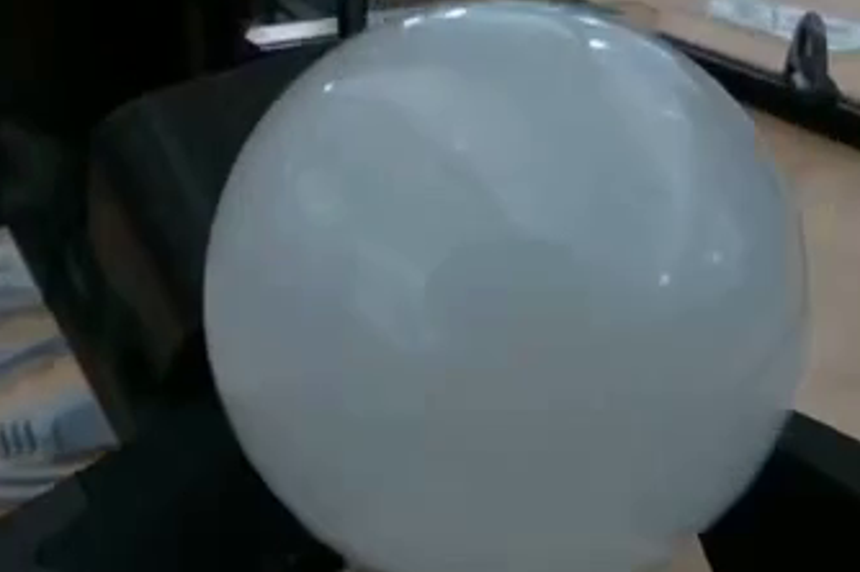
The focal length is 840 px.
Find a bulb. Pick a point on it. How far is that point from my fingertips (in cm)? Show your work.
Where the fingertips would meet: pixel (468, 403), depth ≈ 10.9 cm
Bulb: pixel (505, 289), depth ≈ 6.7 cm
Ahead = object depth − fingertip depth = 6.7 − 10.9 = -4.2 cm
Right of the fingertips ≈ -0.1 cm
Down from the fingertips ≈ -1.6 cm
Total distance = √(ahead² + right² + down²) = √((-4.2)² + (-0.1)² + (-1.6)²) = 4.5 cm
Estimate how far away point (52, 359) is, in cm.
29.6
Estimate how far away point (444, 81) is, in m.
0.073
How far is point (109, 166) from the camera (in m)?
0.123
